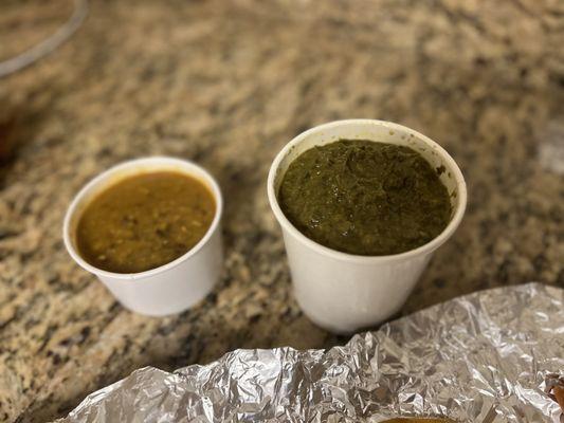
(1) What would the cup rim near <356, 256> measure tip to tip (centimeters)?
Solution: Approx. 9.4 cm
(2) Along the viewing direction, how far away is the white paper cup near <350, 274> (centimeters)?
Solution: Approx. 33.7 cm
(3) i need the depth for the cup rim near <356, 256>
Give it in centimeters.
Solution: Approx. 32.4 cm
